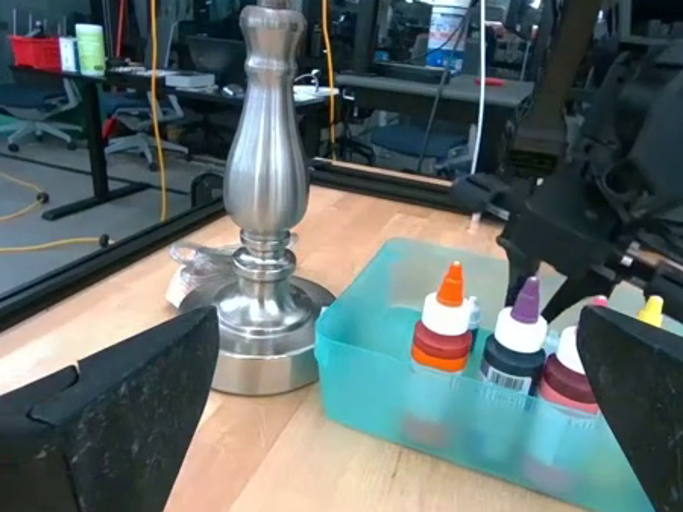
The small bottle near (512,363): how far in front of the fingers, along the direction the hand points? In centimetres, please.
Around 14.8cm forward.
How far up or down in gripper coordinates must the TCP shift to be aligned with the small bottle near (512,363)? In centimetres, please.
It's 10.6cm down.
